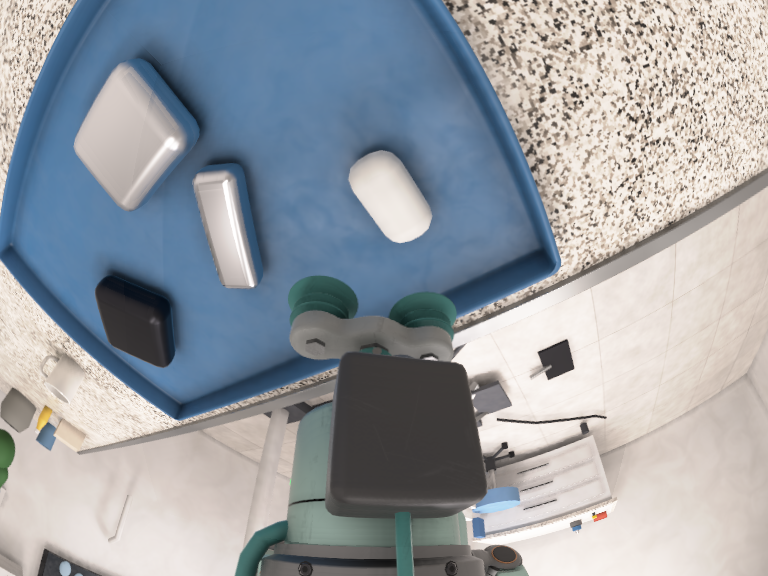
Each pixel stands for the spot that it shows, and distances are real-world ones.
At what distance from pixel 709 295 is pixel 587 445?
5.700 feet

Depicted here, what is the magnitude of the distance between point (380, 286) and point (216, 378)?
0.36 meters

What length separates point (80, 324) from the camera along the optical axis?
0.44 metres

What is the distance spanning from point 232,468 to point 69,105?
3475 millimetres

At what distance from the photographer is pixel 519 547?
284.7 centimetres

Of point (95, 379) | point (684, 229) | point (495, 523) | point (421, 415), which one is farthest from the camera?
point (495, 523)

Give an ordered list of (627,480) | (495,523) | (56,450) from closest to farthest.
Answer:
1. (56,450)
2. (495,523)
3. (627,480)

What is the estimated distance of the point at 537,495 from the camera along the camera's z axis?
7.842 feet

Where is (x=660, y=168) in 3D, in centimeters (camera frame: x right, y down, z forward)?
(32.1, -13.9, 27.1)

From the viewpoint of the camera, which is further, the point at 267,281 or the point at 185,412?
the point at 185,412

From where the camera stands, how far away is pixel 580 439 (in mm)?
2703

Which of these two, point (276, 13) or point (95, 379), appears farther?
point (95, 379)

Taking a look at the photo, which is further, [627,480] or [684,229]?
[627,480]

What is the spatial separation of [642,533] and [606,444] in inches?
48.55

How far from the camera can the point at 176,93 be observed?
0.23 metres

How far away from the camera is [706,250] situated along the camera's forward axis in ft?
4.25

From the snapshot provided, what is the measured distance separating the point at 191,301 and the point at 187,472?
2970 mm

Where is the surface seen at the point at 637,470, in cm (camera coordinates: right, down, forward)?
(297.8, 214.4, 265.0)

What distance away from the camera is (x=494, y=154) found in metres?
0.28

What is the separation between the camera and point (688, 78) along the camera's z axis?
0.20m

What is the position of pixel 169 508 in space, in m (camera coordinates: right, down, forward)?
(-1.842, 1.893, 1.966)

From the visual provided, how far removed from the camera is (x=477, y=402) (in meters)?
1.95

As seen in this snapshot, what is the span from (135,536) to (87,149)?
3.01 metres
